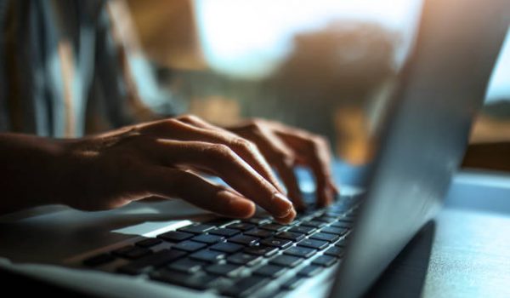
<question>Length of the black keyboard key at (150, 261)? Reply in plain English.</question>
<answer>Taking its longest dimension, the black keyboard key at (150, 261) measures about 0.036 m.</answer>
